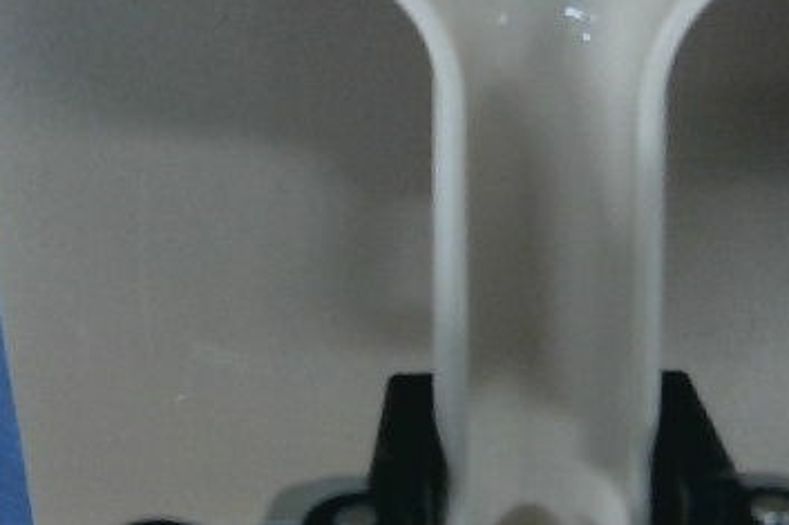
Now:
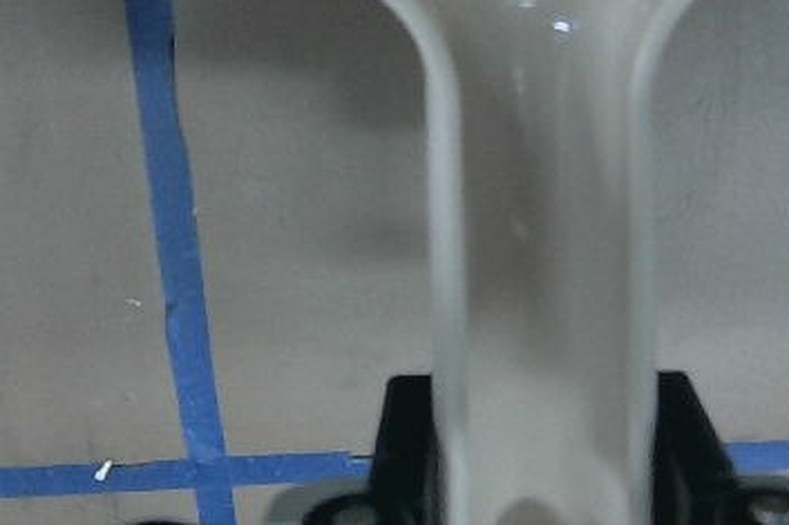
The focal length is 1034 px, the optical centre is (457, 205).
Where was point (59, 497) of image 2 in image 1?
out of view
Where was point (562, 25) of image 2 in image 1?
moved
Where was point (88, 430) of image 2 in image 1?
out of view
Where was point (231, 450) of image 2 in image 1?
out of view
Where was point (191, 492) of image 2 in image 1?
out of view
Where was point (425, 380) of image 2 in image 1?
on the gripper
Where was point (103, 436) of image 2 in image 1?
out of view
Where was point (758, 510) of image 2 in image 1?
on the gripper
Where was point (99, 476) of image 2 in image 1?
out of view
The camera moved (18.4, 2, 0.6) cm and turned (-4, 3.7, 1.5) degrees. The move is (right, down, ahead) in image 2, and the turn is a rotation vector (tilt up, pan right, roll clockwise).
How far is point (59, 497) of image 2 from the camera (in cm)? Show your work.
Match in image 1: out of view, so can't triangulate
Estimated depth ≈ 26.0 cm
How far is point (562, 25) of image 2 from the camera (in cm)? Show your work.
Match in image 1: it moved, so can't triangulate
Estimated depth ≈ 15.3 cm
